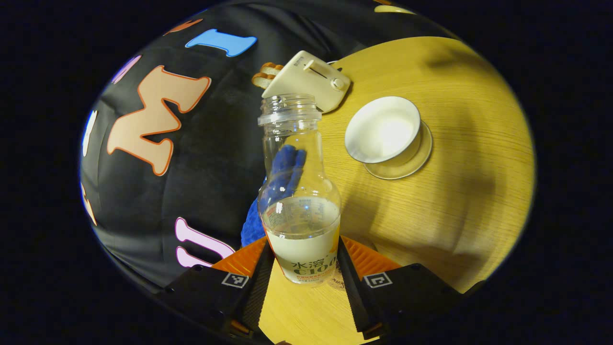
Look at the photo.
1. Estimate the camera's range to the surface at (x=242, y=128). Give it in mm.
427
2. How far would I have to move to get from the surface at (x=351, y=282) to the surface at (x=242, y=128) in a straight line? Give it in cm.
48.6
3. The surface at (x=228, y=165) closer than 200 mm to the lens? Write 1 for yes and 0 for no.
0
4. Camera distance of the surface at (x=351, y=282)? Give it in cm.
6.7
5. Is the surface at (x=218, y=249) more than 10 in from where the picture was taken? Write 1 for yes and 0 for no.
1
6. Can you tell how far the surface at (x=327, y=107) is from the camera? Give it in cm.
29.6
